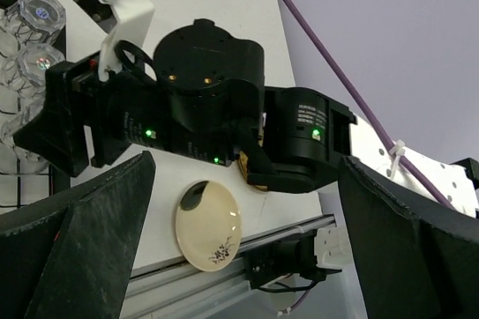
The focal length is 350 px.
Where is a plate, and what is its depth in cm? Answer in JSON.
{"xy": [208, 224], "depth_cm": 60.7}
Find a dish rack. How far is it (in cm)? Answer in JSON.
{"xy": [2, 192], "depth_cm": 37.9}
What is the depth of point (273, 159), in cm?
27.1
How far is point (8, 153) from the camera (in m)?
0.392
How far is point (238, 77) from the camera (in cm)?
21.0
